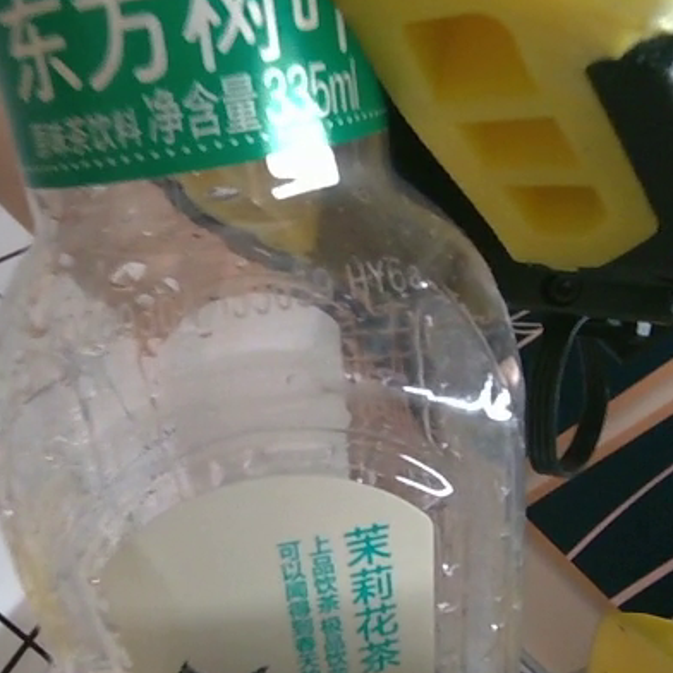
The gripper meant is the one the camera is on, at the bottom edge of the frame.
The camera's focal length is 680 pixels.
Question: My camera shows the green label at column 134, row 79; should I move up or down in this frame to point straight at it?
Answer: up

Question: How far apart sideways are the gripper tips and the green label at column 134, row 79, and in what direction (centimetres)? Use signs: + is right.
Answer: -1.3

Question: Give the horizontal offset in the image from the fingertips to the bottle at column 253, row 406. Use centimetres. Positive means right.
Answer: -0.3

